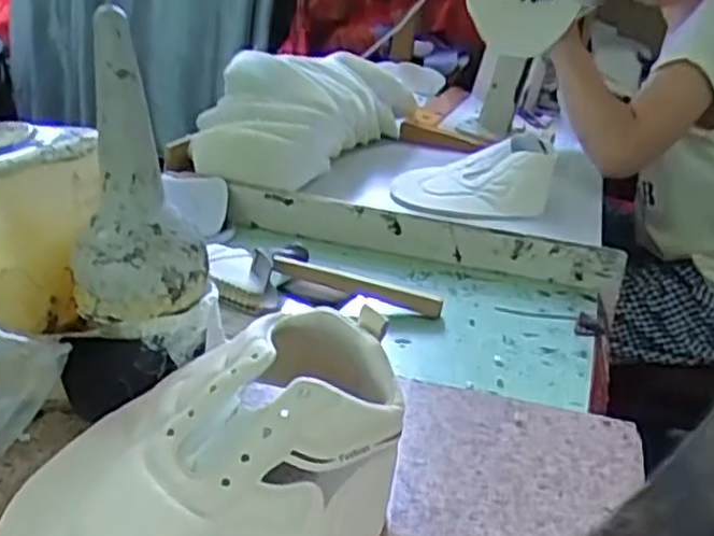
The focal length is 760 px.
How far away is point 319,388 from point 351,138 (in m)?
0.655

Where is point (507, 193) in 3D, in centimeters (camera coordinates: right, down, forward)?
(18.2, -9.1, 91.9)

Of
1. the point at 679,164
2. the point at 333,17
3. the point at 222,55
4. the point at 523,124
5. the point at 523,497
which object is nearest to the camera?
the point at 523,497

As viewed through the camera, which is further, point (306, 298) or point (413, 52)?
point (413, 52)

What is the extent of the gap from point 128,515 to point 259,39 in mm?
1808

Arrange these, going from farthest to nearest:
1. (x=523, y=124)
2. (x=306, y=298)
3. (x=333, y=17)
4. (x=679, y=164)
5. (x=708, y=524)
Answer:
(x=333, y=17), (x=523, y=124), (x=679, y=164), (x=306, y=298), (x=708, y=524)

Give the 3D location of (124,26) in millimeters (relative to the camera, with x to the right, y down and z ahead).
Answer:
(-136, -142, 450)

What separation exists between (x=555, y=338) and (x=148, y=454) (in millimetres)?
412

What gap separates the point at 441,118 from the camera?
4.109 ft

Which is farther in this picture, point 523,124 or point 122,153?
point 523,124

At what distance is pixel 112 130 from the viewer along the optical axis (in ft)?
1.542

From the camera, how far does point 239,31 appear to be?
6.615ft

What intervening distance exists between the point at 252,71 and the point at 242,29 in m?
1.193

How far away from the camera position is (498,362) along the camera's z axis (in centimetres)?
65.1

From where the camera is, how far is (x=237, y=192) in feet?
2.805

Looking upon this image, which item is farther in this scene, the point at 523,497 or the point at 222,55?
the point at 222,55

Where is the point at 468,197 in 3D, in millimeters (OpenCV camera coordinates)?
(136, -86, 927)

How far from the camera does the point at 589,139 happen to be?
111.2 cm

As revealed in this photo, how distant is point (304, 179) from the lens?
0.939 metres

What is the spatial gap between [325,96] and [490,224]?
0.254 meters

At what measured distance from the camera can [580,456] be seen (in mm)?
500

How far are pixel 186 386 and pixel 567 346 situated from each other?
37.9 cm

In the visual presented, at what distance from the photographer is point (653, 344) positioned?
1.180 m
